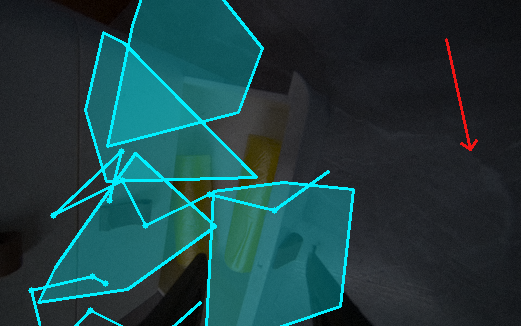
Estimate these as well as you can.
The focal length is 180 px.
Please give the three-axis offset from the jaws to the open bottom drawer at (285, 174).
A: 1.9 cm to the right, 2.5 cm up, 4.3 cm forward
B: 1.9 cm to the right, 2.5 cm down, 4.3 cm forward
A

